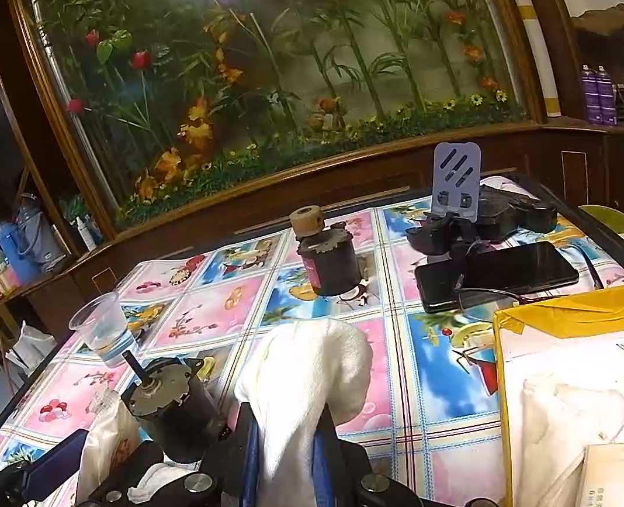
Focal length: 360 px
i need the depth for the stand at x=456, y=179
Tell me briefly.
Close to 351 mm.
The folded white cloth at x=558, y=424 is how far from the camera? Tell me briefly.
142 mm from the camera.
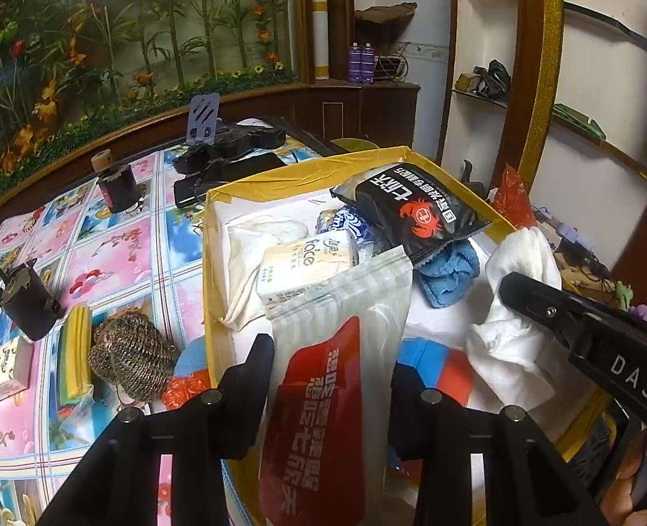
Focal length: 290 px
i need the depth for the cream tissue pack at x=303, y=265
Tell me briefly.
Close to 181 mm.
The pale fabric bag at x=252, y=256 is how far from the camera? Tell me briefly.
217 mm from the camera.
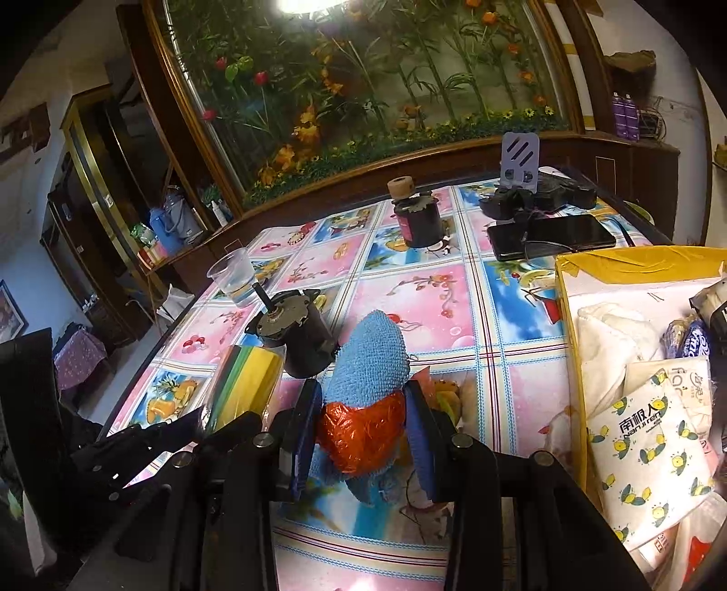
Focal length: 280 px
i need the depth for the phone at x=550, y=237
Tell me briefly.
Close to 255 mm.
The yellow cardboard box at x=563, y=291 is how far from the camera? Tell me briefly.
160 mm from the camera.
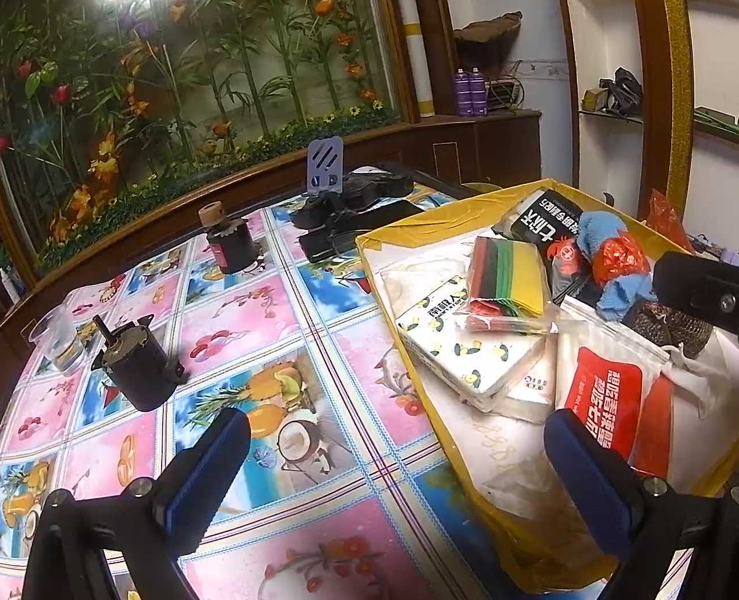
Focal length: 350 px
i need the depth for the lemon-print tissue pack at x=468, y=346
Tell me briefly.
Close to 178 mm.
The fruit-print tablecloth at x=296, y=323 is how far from the camera? Tell me briefly.
319 mm from the camera.
